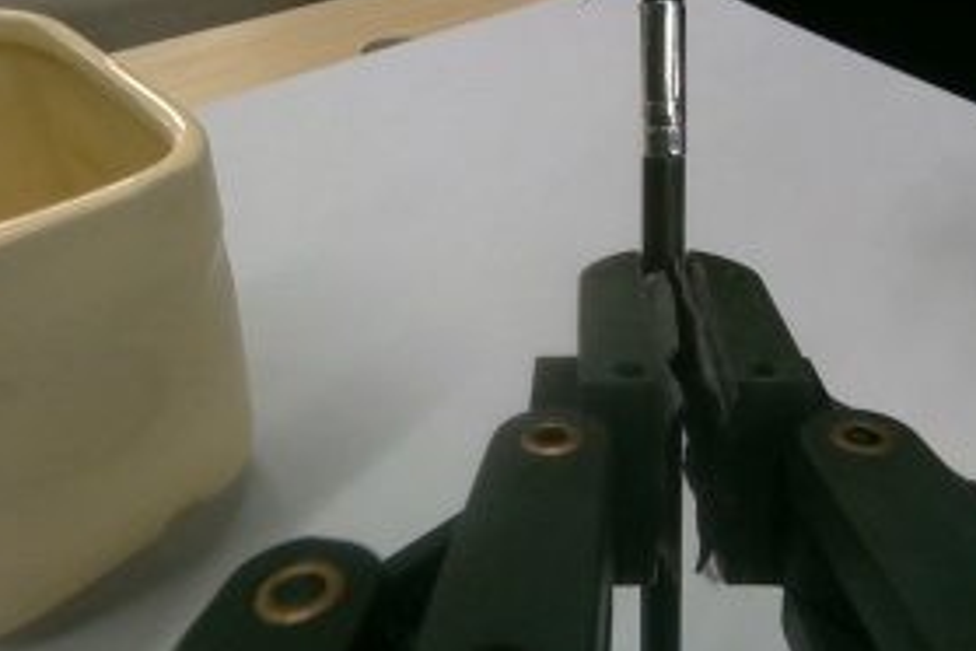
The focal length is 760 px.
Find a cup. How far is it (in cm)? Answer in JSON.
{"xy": [54, 404], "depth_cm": 14.3}
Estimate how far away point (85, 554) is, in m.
0.173
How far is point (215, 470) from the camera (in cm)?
19.7
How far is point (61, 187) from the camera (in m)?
0.194
